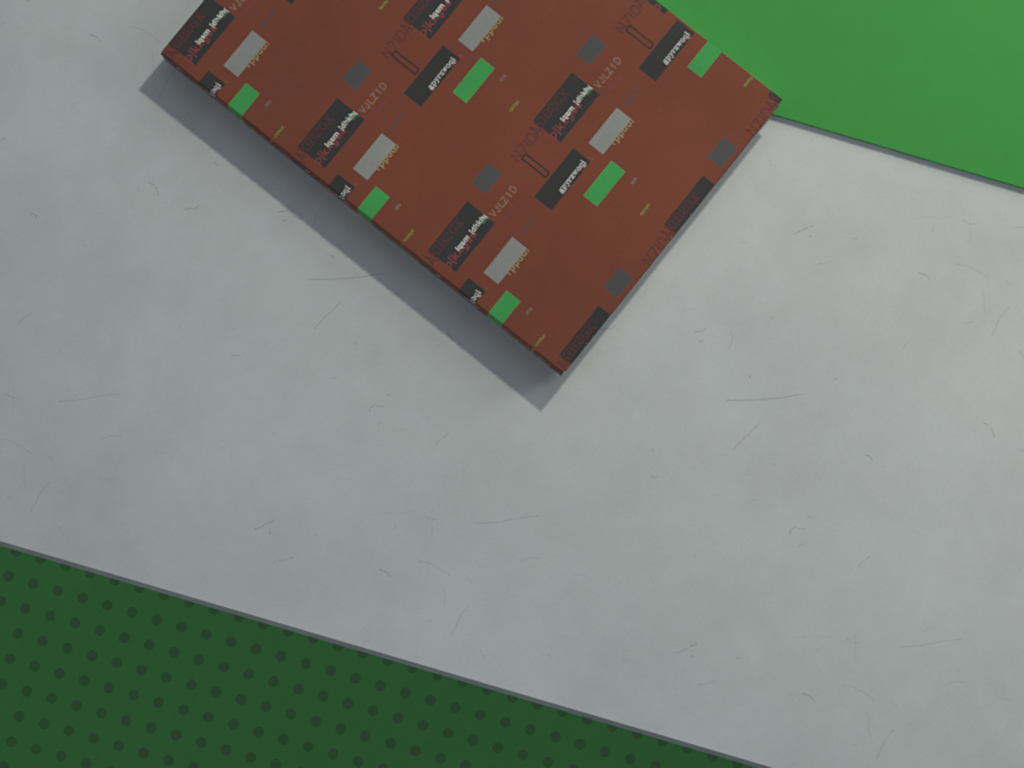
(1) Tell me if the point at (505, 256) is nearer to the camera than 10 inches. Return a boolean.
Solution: false
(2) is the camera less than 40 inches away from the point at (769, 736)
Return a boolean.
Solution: true
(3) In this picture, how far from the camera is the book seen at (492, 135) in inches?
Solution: 31.1
